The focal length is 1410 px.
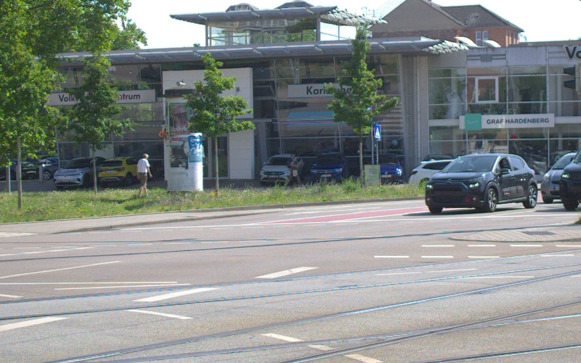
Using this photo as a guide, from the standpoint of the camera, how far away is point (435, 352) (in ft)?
36.2

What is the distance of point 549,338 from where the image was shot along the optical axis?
11.7 metres

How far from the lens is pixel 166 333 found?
12.5m

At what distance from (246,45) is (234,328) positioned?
216 ft

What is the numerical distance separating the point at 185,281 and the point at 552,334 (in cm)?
634

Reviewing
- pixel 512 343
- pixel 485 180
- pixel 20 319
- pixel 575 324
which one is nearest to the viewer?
pixel 512 343

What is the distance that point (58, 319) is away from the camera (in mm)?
13737

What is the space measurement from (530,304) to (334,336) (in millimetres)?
3098

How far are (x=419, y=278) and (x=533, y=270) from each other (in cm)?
170

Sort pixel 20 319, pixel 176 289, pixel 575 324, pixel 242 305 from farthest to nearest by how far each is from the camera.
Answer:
pixel 176 289 → pixel 242 305 → pixel 20 319 → pixel 575 324

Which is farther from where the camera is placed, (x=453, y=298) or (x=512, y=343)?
(x=453, y=298)

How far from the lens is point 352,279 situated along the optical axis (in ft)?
57.4

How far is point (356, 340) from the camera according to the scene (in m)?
11.7

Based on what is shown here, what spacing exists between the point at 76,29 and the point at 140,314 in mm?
41316

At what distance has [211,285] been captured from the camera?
16.9m

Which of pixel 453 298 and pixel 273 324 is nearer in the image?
pixel 273 324

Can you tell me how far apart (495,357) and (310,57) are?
67.3m

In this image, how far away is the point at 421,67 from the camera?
78.4m

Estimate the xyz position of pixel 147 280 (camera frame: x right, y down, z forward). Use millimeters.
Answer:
(-1786, 1229, 17590)

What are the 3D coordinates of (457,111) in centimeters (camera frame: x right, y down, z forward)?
(921, -384, 7796)

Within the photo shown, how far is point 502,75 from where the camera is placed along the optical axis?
253ft

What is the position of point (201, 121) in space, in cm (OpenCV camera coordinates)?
(-335, -226, 5359)

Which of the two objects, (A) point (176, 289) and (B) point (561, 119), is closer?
(A) point (176, 289)
